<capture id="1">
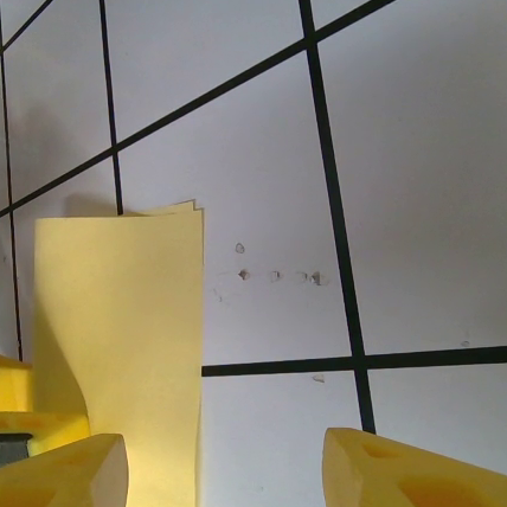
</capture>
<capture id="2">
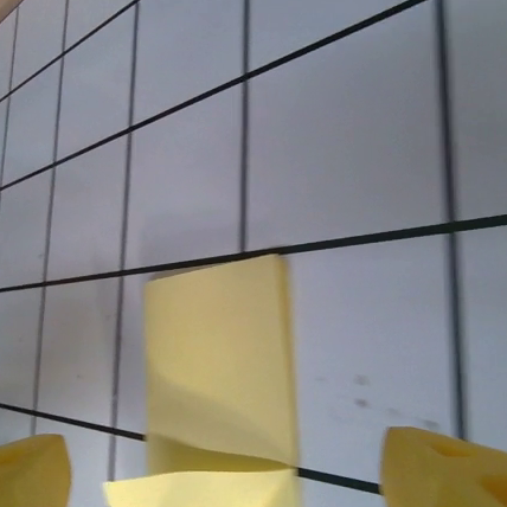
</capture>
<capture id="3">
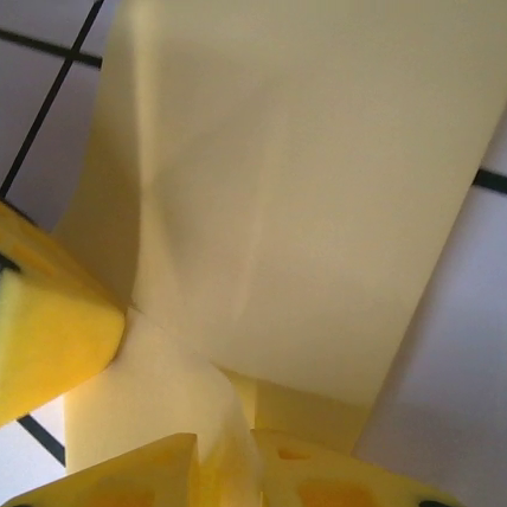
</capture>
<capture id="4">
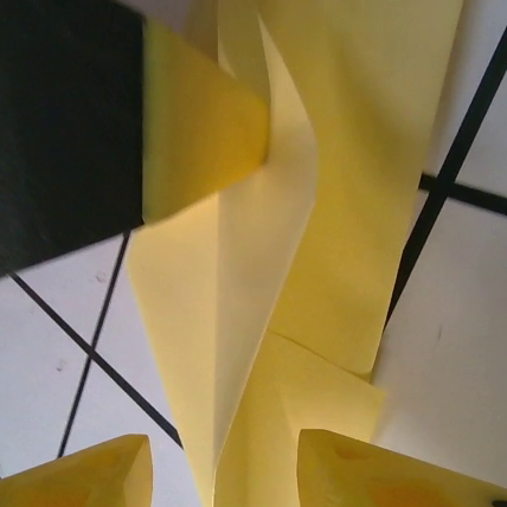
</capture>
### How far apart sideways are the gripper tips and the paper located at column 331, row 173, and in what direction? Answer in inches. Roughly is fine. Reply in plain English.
About 1 inch to the right, I think.

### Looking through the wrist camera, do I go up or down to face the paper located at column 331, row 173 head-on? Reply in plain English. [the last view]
Go up to aim at the paper located at column 331, row 173.

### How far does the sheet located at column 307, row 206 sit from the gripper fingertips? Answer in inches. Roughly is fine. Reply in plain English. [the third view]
2 inches, roughly.

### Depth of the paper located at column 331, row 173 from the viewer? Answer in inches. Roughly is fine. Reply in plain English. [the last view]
The depth is 5 inches.

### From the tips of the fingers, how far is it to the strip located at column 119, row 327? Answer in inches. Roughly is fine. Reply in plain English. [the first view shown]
Close to 5 inches.

